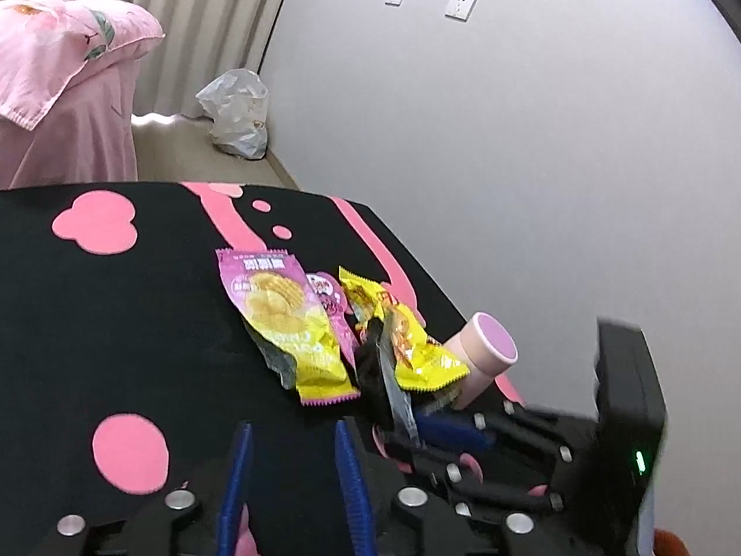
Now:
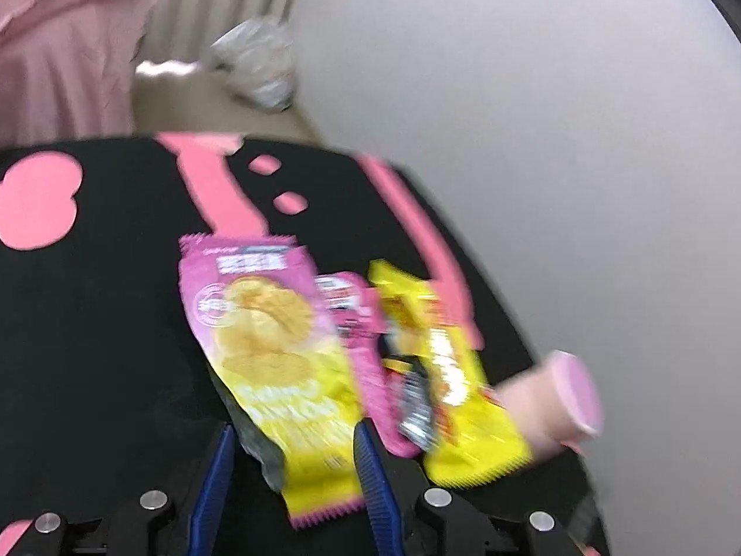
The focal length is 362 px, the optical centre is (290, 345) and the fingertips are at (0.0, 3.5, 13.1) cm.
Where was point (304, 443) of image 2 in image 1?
[306, 360]
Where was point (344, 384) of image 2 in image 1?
[328, 334]
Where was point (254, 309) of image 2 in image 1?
[268, 290]
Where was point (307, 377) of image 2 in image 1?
[304, 330]
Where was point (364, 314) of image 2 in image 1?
[337, 298]
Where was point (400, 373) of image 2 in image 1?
[366, 328]
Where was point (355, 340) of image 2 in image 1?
[333, 312]
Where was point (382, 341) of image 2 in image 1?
[351, 314]
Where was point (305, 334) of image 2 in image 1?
[301, 305]
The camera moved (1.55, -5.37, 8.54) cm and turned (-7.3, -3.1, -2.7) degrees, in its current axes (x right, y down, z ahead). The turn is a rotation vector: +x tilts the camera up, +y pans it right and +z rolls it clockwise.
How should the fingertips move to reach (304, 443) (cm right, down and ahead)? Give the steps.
In image 1: (306, 360)
Lens distortion: small
Corrected for the turn = (306, 360) rotated by (7.3, 3.1, 2.7) degrees = (326, 315)
Shift in y = 315 - 443 = -128 px
Pixels from centre = 315 - 345 = -30 px
Depth = (focal length · move down - pixels from centre · move ahead) / shift = (362 · (-5.37) - (-30) · 8.54) / (-128) = (-1943.94 - (-256.2)) / (-128) = -1687.74 / (-128) = 13.2 cm
Right of the camera ≈ 0.5 cm
Down from the camera ≈ 3.7 cm
Offset = (right, down, depth) - fingertips = (0.5, 3.7, 13.2) - (0.0, 3.5, 13.1) = (0.5, 0.2, 0.1) cm
Between the fingers? yes
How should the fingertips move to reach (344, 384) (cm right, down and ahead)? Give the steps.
In image 1: (328, 334)
Lens distortion: small
Corrected for the turn = (328, 334) rotated by (7.3, 3.1, 2.7) degrees = (350, 289)
Shift in y = 289 - 384 = -95 px
Pixels from centre = 289 - 345 = -56 px
Depth = (focal length · move down - pixels from centre · move ahead) / shift = (362 · (-5.37) - (-56) · 8.54) / (-95) = (-1943.94 - (-478.24)) / (-95) = -1465.7 / (-95) = 15.4 cm
Right of the camera = (x - centre x) · depth / focal length = (344 - 290) · 15.4 / 362 = 2.3 cm
Down from the camera = (y - centre y) · depth / focal length = (384 - 345) · 15.4 / 362 = 1.7 cm
Offset = (right, down, depth) - fingertips = (2.3, 1.7, 15.4) - (0.0, 3.5, 13.1) = (2.3, -1.8, 2.3) cm
Between the fingers? no
